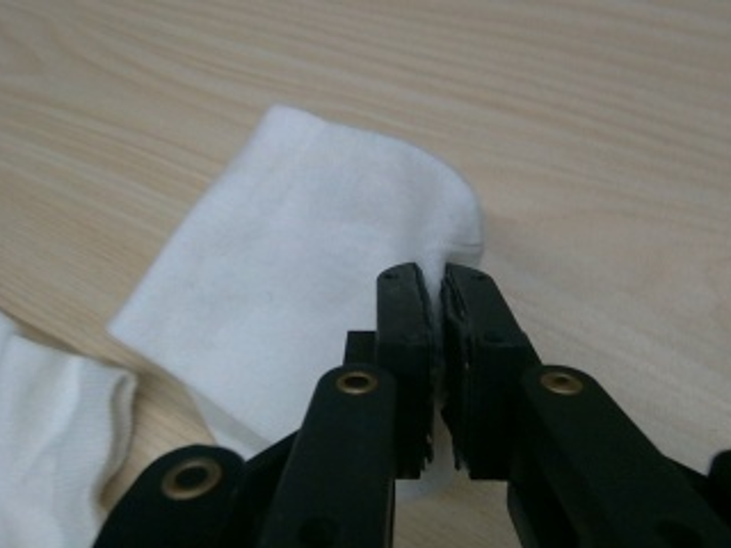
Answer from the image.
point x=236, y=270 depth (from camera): 12 centimetres
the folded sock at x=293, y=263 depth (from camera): 12 centimetres
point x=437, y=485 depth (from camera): 12 centimetres
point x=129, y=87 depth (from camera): 21 centimetres
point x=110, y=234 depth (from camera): 18 centimetres
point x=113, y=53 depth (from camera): 23 centimetres
